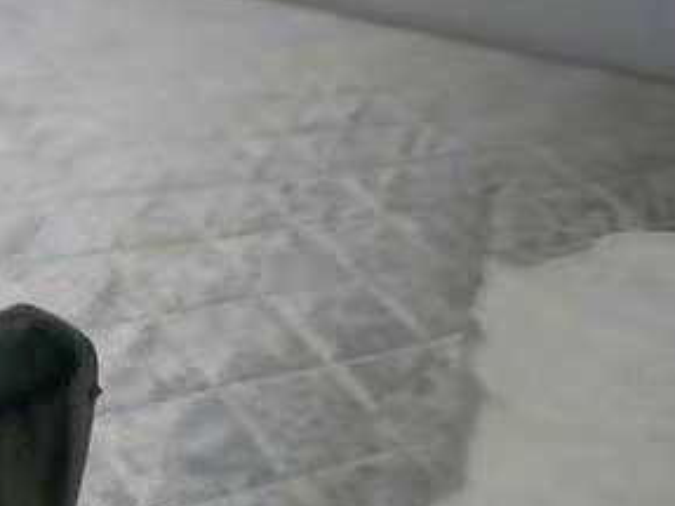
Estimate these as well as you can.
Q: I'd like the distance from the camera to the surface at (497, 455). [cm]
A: I'd estimate 51.6 centimeters.
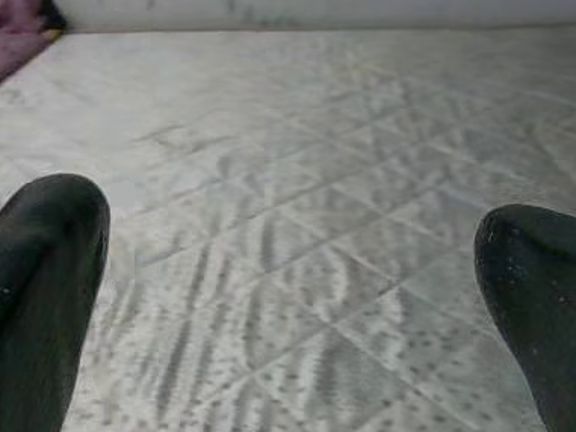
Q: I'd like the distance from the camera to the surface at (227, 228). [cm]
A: I'd estimate 73.2 centimeters.
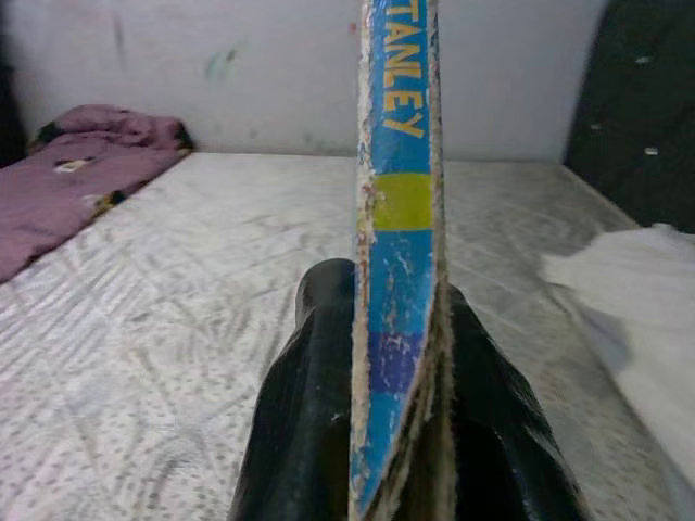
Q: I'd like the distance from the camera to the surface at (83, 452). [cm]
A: I'd estimate 49.9 centimeters.
